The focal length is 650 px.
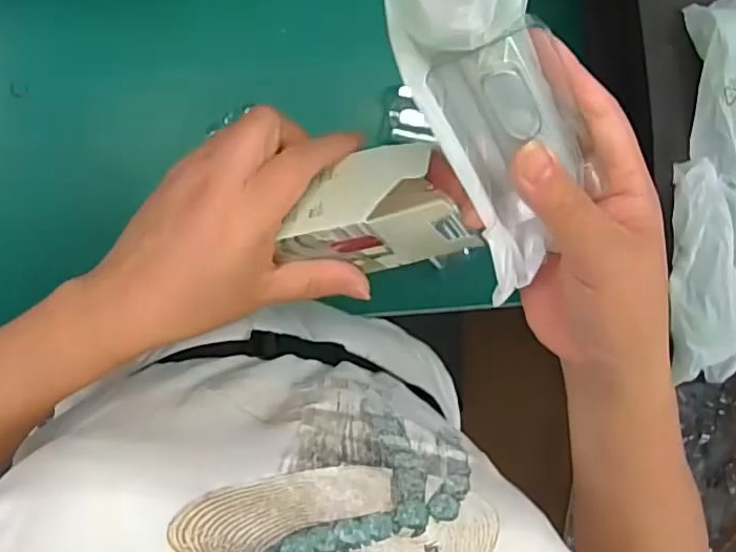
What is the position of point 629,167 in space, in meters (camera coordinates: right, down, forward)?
(0.103, -0.041, 0.236)

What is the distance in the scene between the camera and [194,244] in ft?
0.86

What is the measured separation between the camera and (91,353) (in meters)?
0.26

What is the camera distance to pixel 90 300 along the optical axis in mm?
270

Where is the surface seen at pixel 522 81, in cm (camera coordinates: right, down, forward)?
(5.7, -6.8, 22.0)

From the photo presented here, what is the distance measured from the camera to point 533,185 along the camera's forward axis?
0.758 feet

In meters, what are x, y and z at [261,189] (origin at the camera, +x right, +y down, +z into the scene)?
(-0.045, -0.037, 0.273)

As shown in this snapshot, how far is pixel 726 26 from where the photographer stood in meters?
0.40

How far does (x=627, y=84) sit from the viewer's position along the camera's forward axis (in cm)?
44.5

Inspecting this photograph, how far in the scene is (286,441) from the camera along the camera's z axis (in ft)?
0.79

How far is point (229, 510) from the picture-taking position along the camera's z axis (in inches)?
7.84

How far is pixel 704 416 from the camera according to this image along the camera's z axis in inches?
37.99
